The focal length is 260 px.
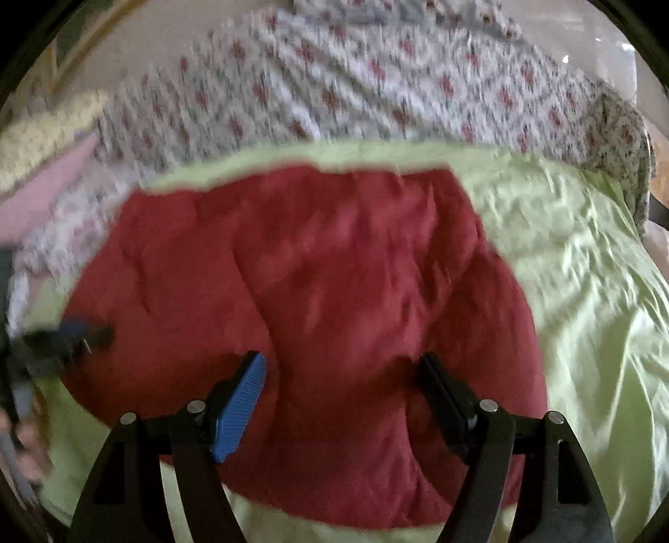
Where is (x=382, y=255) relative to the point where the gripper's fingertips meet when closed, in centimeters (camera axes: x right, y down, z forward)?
(2.6, -5.6, 3.0)

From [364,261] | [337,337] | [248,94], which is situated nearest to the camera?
[337,337]

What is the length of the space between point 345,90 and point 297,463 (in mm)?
551

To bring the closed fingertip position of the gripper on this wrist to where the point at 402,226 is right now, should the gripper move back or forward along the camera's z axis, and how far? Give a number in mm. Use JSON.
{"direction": "forward", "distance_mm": 47}

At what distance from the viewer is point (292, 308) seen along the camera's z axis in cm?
13.8

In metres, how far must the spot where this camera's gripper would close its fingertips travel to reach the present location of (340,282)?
0.042

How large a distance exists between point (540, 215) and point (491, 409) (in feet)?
1.241

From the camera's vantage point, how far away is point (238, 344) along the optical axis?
0.128 meters

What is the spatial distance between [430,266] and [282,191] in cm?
15.0

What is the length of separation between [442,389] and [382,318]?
55 millimetres

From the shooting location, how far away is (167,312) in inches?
5.67

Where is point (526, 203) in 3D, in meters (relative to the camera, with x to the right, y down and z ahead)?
(0.302, -0.133, 0.319)

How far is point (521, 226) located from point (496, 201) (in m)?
0.066

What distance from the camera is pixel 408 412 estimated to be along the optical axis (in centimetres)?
10.4

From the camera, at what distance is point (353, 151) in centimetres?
46.1

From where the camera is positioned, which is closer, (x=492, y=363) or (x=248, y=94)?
(x=492, y=363)

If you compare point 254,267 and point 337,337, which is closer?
point 337,337

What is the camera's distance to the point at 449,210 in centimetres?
19.3

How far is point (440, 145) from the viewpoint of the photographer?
448mm

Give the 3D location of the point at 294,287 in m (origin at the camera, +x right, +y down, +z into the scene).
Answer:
(-0.026, 0.001, 0.147)

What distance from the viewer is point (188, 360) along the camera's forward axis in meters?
0.123

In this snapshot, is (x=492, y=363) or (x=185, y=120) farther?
(x=185, y=120)

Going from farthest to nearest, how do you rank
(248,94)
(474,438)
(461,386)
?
1. (248,94)
2. (461,386)
3. (474,438)

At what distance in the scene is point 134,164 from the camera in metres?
0.514

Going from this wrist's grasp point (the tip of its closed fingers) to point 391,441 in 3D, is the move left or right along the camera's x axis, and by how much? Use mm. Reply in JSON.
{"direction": "right", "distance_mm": 22}

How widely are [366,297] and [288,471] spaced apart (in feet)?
0.319

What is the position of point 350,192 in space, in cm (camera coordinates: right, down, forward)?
(0.9, -7.4, 19.5)
